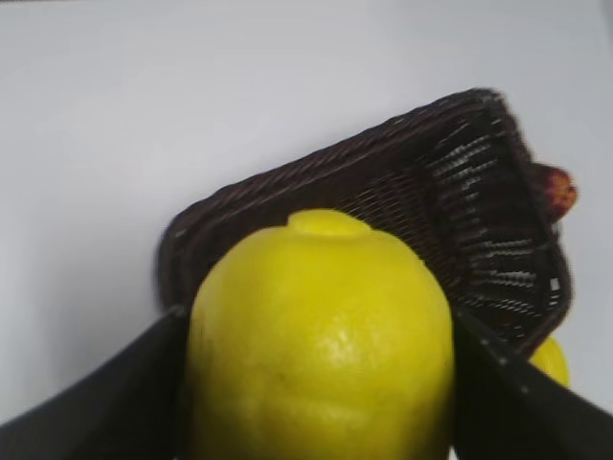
Where along the depth axis is point (564, 260), counting from the camera? Use inches.
14.5 inches

Where along the depth axis is point (42, 320), counting from the camera? Use inches.
11.8 inches

Where along the depth axis is point (527, 162), counting from the camera? Use inches.
14.1 inches

Where along the depth axis is point (64, 444), counting from the camera? Use inches.
2.5 inches

Where along the depth axis is point (246, 71), counting from the camera? Use inches.
15.8 inches

Where along the depth axis is point (601, 108), counting from the camera? Use inches.
26.0 inches

